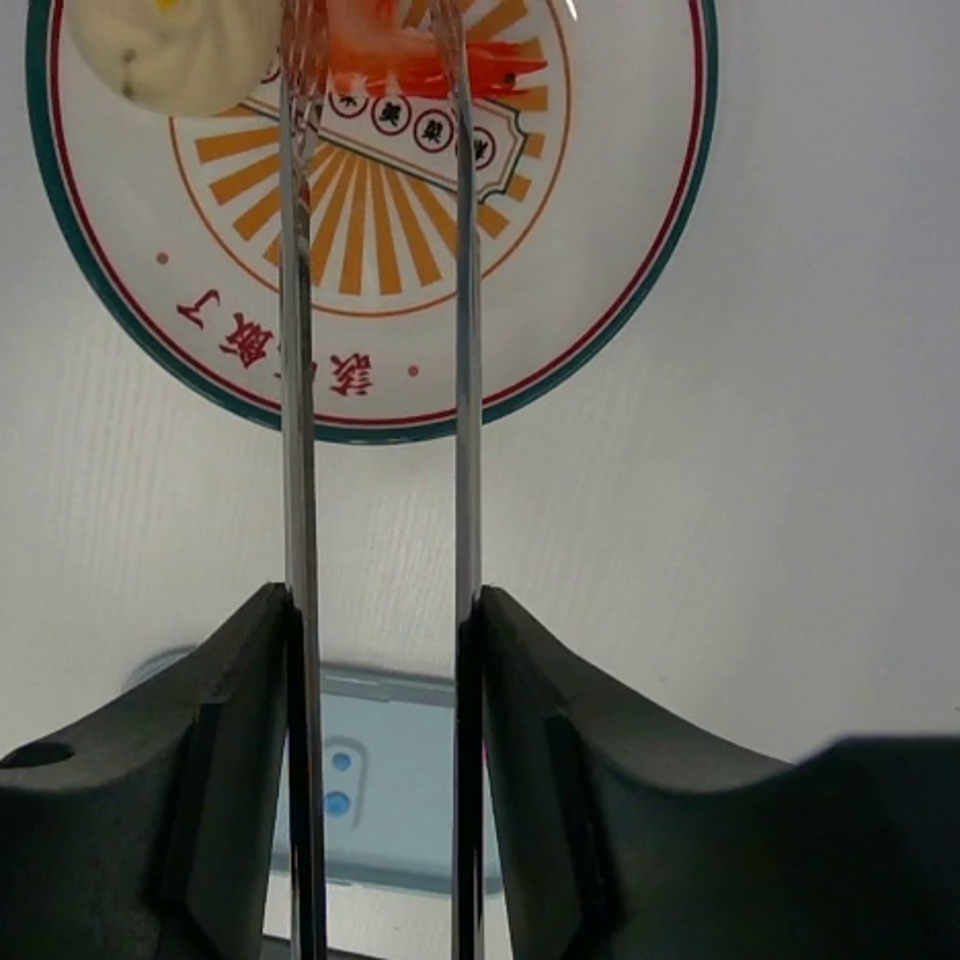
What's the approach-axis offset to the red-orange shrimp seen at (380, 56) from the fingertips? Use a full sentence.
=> The forward offset of the red-orange shrimp seen at (380, 56) from the gripper's fingertips along the approach axis is 17 cm.
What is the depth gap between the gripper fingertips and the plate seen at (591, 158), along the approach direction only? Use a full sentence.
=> In the gripper's forward direction, the gap from the tips to the plate seen at (591, 158) measures 16 cm.
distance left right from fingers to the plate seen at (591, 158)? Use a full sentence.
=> Measured sideways from the fingers, the position of the plate seen at (591, 158) is 6 cm to the right.
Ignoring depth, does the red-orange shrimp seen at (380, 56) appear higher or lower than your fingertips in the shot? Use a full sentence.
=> In the shot, the red-orange shrimp seen at (380, 56) appears higher than the fingertips.
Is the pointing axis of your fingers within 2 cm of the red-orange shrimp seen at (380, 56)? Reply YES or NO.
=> NO
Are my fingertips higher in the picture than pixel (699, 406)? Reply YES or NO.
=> NO.
